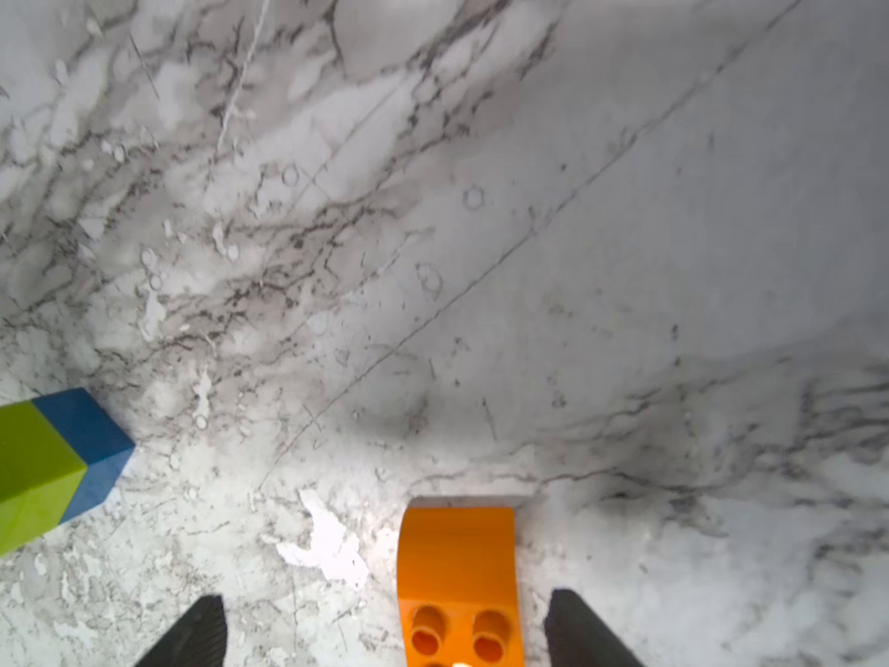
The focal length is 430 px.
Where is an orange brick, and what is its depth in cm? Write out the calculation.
Location: (458, 543)
Endpoints: (402, 630), (519, 620)
Apparent size = √((519 − 402)² + (630 − 620)²) = 117 px
Physical size ≈ 3.2 cm
Distance from the camera = focal length × physical size / apparent size = 430 × 3.2 / 117 = 11.8 cm
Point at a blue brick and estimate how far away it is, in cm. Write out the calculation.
Location: (73, 414)
Endpoints: (75, 388), (101, 502)
Apparent size = √((101 − 75)² + (502 − 388)²) = 117 px
Physical size ≈ 4.2 cm
Distance from the camera = focal length × physical size / apparent size = 430 × 4.2 / 117 = 15.4 cm
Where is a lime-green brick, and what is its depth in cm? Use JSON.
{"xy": [21, 471], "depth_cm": 13.4}
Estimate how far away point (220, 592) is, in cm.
16.7
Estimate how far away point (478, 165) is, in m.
0.115
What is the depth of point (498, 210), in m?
0.115
